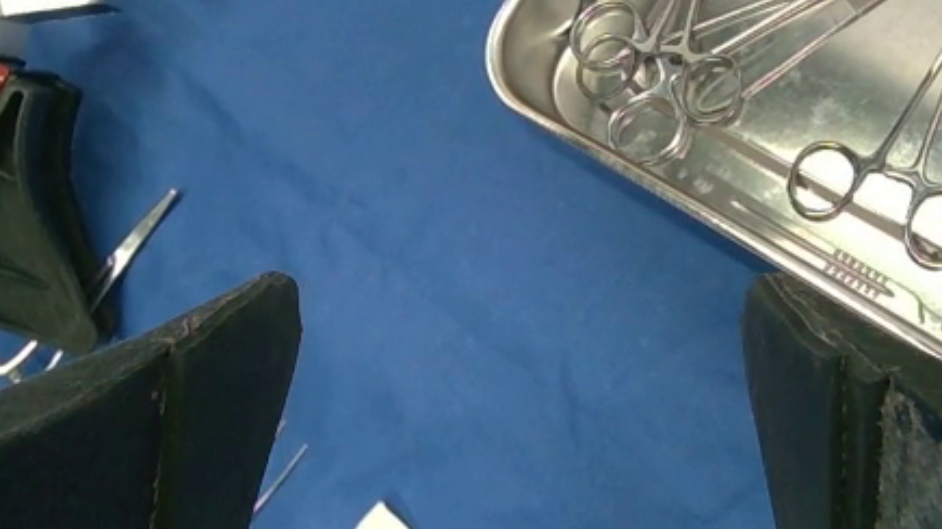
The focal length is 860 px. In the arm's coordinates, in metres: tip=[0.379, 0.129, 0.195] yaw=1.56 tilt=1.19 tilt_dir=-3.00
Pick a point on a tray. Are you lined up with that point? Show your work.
Tray: pixel (520, 98)
Going straight down, the gripper lands at: (698, 363)
Error right in the image ≈ -0.052 m
Error up in the image ≈ 0.093 m
Image right, in the arm's axes = (cos(yaw), sin(yaw)) = (cos(1.56), sin(1.56)) = (0.011, 1.000)
Image up, in the arm's axes = (-sin(yaw), cos(yaw)) = (-1.000, 0.011)
Move = error right * image right + error up * image up = -0.052 * (0.011, 1.000) + 0.093 * (-1.000, 0.011) = (-0.094, -0.051) m
Goal = tip + move = (0.379, 0.129) + (-0.094, -0.051) = (0.285, 0.078) m
Length of the move = sqrt((-0.094)^2 + (-0.051)^2) = 0.107 m
Lined up (within 0.02 m)? 0.107 >= 0.02, so no
